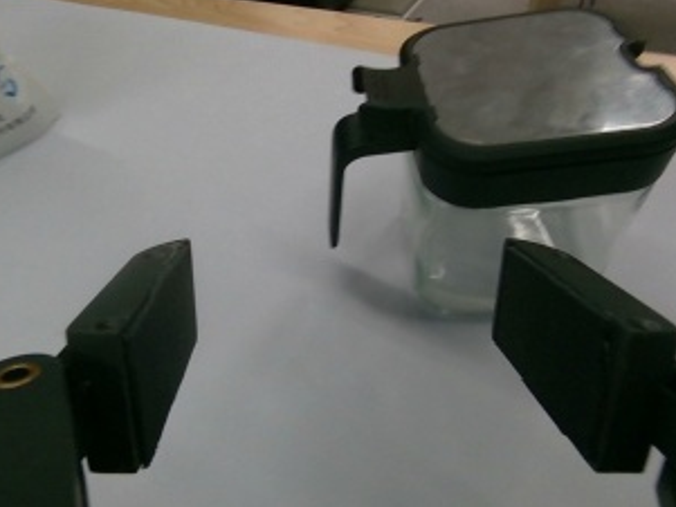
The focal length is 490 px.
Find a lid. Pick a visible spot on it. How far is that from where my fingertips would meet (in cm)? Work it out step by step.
Where the fingertips would meet: pixel (345, 274), depth ≈ 11.2 cm
Lid: pixel (537, 120), depth ≈ 13.7 cm
Forward = object depth - fingertip depth = 13.7 - 11.2 = 2.5 cm
Right of the fingertips ≈ 5.7 cm
Down from the fingertips ≈ -4.2 cm
Total distance = √(forward² + right² + down²) = √(2.5² + 5.7² + (-4.2)²) = 7.5 cm
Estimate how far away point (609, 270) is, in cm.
20.4
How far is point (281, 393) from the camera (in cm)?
19.1
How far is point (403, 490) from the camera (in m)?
0.163
